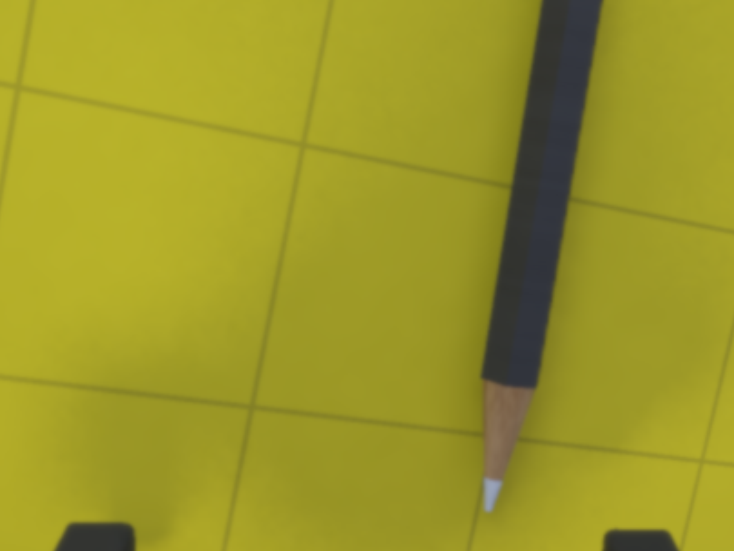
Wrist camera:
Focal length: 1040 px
the camera and the pencil @ (551, 129) more than 0.1 m apart? Answer yes or no. Yes
Distance of point (477, 64) from the lens (metres)? ~0.155 m
How far off is point (618, 245) from whoever took this picture (metres)? ~0.166 m
Find the distance between the pencil @ (551, 129) and point (618, 245). (Unit: metres) ~0.027 m
How far is point (627, 193) from me, looking through this camera (metres)? ~0.165 m
Report the depth value at point (450, 359). (Unit: metres) ~0.162 m
